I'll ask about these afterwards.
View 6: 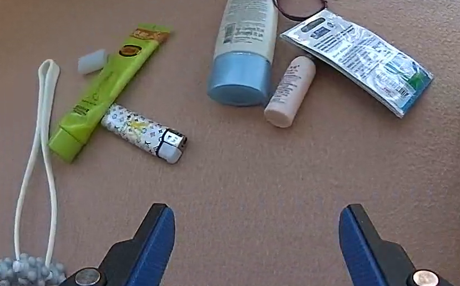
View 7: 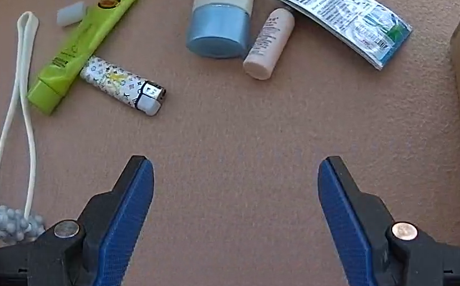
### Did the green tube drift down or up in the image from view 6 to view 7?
up

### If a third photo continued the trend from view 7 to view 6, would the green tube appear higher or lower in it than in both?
lower

